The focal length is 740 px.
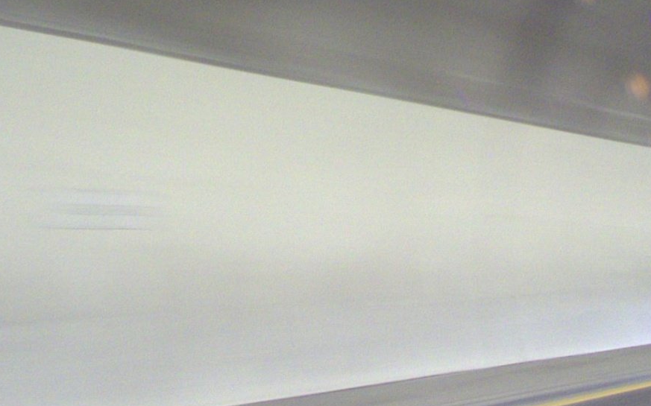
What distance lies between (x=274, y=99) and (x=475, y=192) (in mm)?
3118

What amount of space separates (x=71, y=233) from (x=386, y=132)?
3.46 m

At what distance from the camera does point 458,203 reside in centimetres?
893

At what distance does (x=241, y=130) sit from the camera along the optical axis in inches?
277

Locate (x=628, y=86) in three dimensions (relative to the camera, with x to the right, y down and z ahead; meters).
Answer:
(4.25, -1.57, 10.27)

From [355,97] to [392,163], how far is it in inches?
36.6

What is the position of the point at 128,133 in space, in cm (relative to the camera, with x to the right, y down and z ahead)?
(-166, -56, 640)

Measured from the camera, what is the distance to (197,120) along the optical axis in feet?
22.1

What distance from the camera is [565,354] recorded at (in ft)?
31.8

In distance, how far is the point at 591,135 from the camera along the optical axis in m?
10.2

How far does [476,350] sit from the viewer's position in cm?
872

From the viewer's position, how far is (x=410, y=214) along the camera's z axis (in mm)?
8425

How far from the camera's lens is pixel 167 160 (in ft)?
21.7

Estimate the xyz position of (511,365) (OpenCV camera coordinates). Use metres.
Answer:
(2.27, 1.90, 8.83)

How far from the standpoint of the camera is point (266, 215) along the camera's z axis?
287 inches

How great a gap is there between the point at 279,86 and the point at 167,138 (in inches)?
47.9
